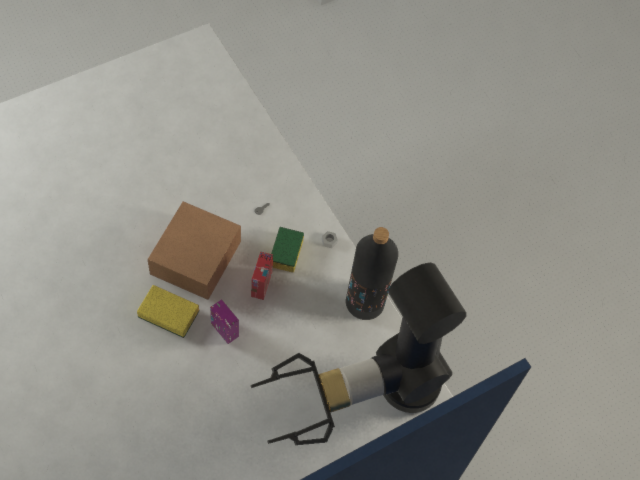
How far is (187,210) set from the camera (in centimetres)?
230.5

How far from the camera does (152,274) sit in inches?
90.38

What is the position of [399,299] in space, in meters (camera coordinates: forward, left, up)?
(1.806, -0.139, -0.104)

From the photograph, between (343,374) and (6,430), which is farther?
(6,430)

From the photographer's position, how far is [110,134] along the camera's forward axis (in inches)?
97.55

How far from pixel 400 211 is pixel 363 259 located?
1.160 metres

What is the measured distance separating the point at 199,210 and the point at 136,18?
4.738 feet

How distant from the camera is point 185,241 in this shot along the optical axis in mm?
2267

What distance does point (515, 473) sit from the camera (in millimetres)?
2836

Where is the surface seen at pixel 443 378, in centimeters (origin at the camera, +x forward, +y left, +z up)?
(192.4, -23.0, -25.7)

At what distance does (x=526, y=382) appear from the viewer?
2.969 m

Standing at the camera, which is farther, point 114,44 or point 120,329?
point 114,44

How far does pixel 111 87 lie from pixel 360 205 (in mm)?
968

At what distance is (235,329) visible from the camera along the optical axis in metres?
2.197

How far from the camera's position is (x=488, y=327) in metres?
3.046

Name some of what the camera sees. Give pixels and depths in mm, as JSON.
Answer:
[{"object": "sponge", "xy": [168, 311], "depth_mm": 2231}, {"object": "box", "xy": [224, 321], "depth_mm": 2165}]

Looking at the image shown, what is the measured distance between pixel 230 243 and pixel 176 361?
0.924 ft
